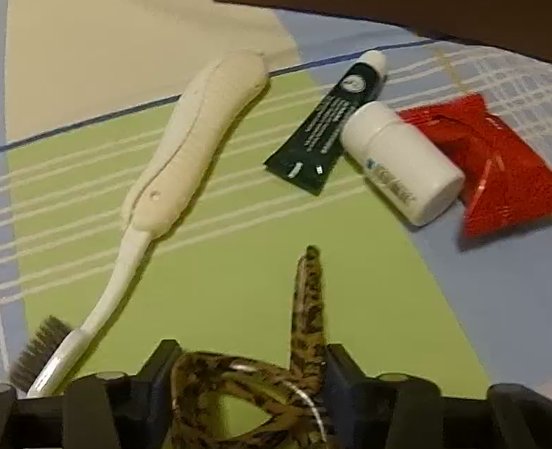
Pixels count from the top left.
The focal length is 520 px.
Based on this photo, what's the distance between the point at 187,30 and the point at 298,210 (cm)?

12.3 cm

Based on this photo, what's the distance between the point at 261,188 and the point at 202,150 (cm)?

2.9 cm

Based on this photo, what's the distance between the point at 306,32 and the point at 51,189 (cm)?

15.1 cm

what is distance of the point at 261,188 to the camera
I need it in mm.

213 mm

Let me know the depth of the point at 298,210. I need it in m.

0.208 m

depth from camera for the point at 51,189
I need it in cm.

20.9 cm

